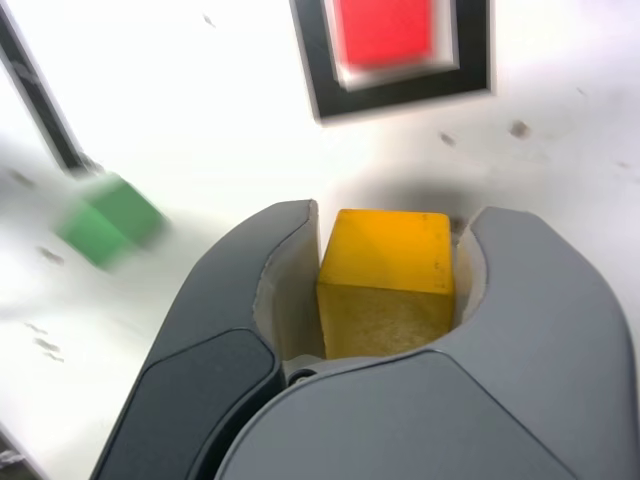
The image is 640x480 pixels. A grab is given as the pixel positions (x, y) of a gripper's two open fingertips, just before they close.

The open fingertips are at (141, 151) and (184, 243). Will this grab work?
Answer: No

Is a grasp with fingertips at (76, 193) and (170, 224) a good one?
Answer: Yes

